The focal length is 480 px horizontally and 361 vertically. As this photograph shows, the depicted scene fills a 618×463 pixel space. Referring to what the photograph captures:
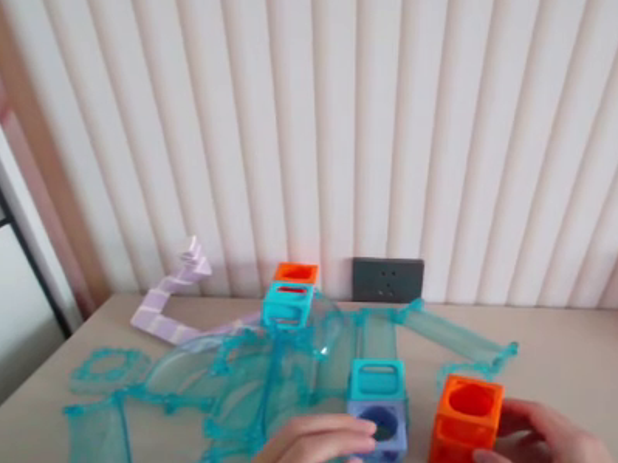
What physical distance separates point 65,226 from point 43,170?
10.5cm

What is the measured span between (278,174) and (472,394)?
33.7cm

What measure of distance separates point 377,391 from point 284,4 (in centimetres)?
44.5

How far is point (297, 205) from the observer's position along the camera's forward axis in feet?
1.84

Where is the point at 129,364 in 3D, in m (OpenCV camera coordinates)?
(-0.169, 0.169, 0.542)

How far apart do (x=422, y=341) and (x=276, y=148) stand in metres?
0.33

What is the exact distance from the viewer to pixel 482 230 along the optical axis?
54.0cm

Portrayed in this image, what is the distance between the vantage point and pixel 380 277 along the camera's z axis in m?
0.61

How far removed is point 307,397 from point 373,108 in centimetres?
36.6

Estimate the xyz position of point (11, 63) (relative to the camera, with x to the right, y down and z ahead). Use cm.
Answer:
(-27.8, -21.5, 49.6)

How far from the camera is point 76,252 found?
0.69 m

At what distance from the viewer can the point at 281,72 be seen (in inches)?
17.61

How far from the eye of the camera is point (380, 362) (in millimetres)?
456

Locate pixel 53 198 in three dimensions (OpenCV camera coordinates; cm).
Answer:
(-28.7, -5.6, 62.0)

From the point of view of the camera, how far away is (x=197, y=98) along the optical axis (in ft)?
1.59

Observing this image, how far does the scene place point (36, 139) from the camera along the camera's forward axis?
55.9 centimetres

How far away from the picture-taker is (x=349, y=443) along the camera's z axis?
0.994 feet
